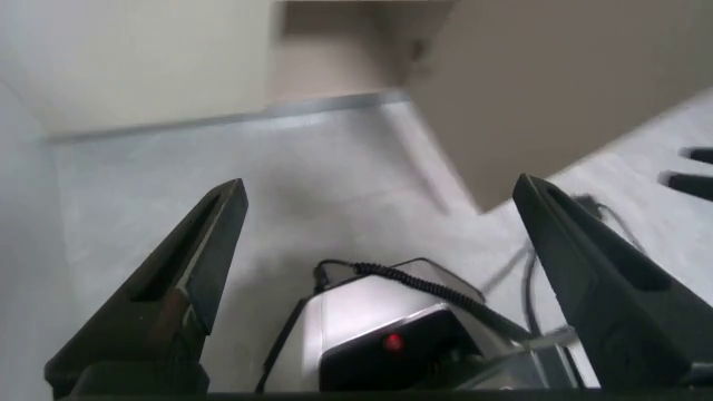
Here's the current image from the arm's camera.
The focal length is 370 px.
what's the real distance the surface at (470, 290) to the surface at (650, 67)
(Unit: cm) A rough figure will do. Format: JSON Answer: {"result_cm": 44}
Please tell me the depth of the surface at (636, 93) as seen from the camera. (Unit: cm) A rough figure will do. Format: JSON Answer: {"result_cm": 50}
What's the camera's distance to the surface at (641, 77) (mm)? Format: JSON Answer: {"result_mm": 490}
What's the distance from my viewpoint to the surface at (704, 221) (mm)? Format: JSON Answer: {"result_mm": 1366}
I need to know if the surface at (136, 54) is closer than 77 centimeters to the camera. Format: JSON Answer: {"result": true}
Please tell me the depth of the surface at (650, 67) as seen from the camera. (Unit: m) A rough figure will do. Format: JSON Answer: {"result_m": 0.48}
